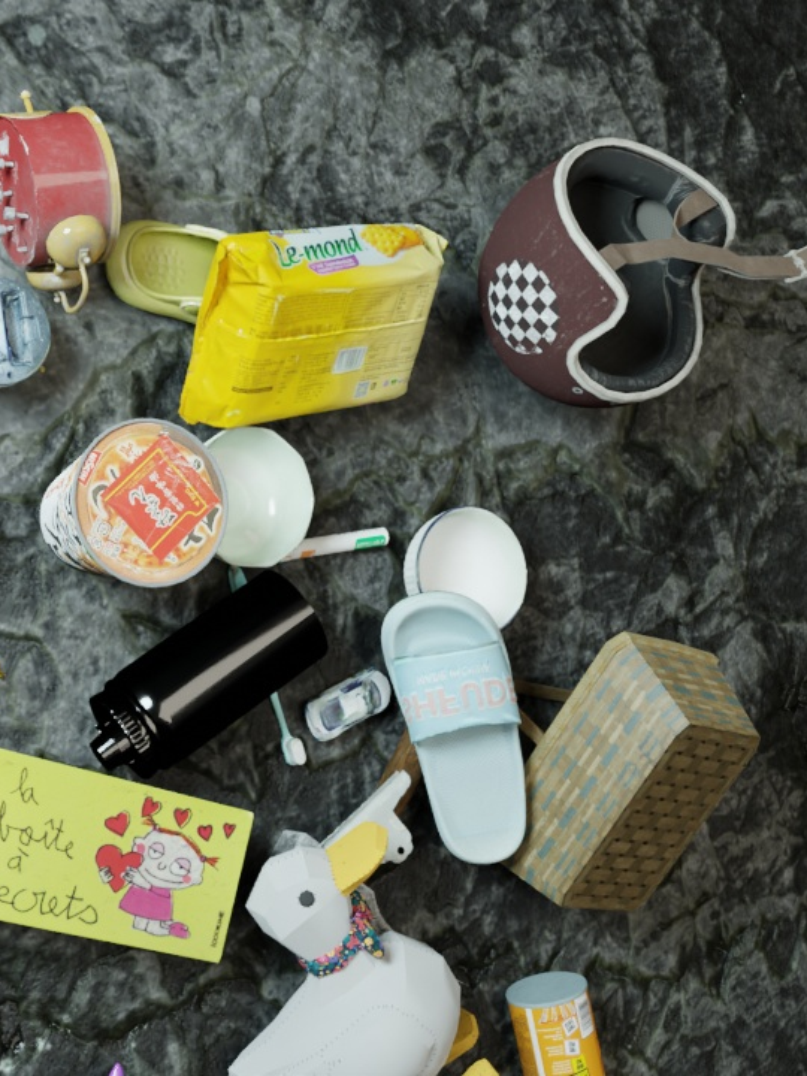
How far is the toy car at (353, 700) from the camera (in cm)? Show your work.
Opposite edges: (307, 727), (388, 681)
True size parallel to the image plane ~ 8.1 cm
Size in pixels = sqrt((388 - 307)**2 + (727 - 681)**2) = 93 px
Focal length ~ 1370 px
Depth = focal length * true size / size in pixels = 1370 * 8.1 / 93 = 119.3 cm
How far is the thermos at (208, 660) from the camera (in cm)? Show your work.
Opposite edges: (95, 757), (307, 602)
True size parallel to the image plane ~ 20.7 cm
Size in pixels = sqrt((307 - 95)**2 + (757 - 602)**2) = 263 px
Depth = focal length * true size / size in pixels = 1370 * 20.7 / 263 = 107.8 cm
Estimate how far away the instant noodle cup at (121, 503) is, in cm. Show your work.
Opposite edges: (39, 506), (224, 505)
True size parallel to the image plane ~ 14.1 cm
Size in pixels = sqrt((224 - 39)**2 + (506 - 505)**2) = 185 px
Depth = focal length * true size / size in pixels = 1370 * 14.1 / 185 = 104.4 cm
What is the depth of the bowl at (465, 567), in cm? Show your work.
Opposite edges: (408, 543), (527, 586)
True size parallel to the image plane ~ 11.4 cm
Size in pixels = sqrt((527 - 408)**2 + (586 - 543)**2) = 127 px
Depth = focal length * true size / size in pixels = 1370 * 11.4 / 127 = 123.0 cm
